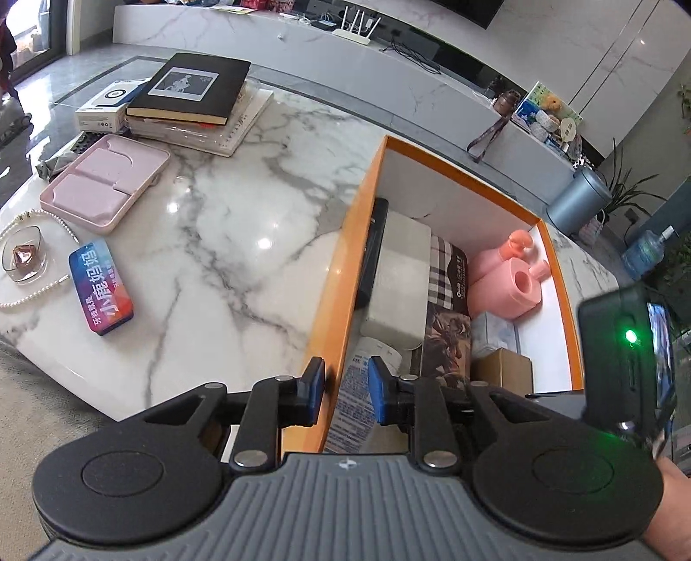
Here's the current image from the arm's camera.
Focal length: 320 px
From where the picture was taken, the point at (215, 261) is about eleven inches away.
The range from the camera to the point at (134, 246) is ten inches.
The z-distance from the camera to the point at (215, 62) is fifteen inches.
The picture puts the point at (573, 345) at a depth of nine inches.
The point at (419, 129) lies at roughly sixty-one inches from the camera.
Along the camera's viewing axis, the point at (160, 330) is nine inches out.
